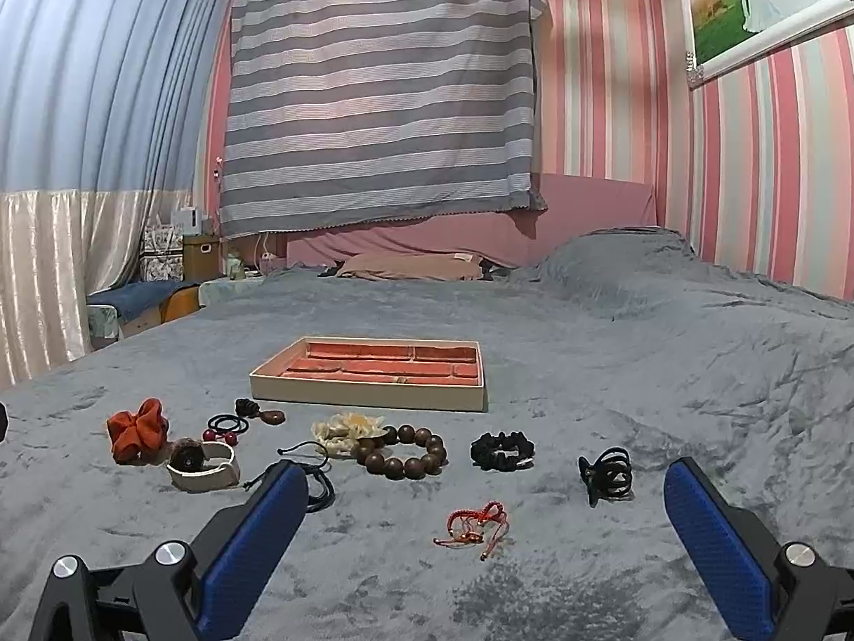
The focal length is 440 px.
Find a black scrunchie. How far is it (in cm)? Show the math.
Location: (501, 451)
Endpoints: (470, 453), (534, 450)
Size in the image = √((534 - 470)² + (453 - 450)²) = 64 px
True size ≈ 6.9 cm
Distance = focal length × true size / size in the image = 440 × 6.9 / 64 = 47.4 cm
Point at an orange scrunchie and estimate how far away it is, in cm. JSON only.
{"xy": [136, 432], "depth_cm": 35.2}
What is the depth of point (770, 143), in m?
1.218
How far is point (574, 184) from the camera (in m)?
2.194
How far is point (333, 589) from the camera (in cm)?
24.9
